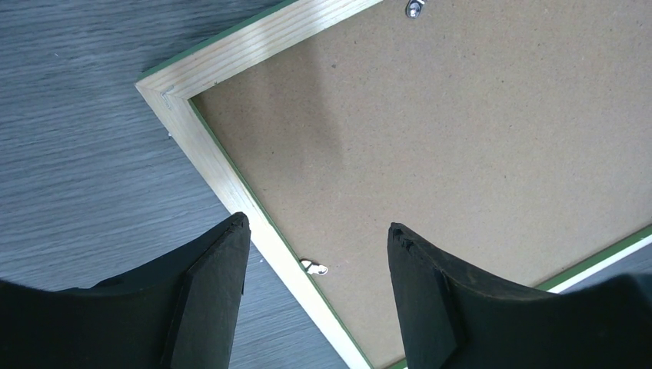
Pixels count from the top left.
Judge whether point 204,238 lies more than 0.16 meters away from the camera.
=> no
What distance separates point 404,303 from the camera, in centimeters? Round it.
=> around 12 centimeters
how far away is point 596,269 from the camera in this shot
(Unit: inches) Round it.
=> around 13 inches
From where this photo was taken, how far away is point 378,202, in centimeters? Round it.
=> around 22 centimeters
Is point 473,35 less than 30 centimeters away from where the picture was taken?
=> yes
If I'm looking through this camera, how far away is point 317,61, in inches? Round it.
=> around 7 inches
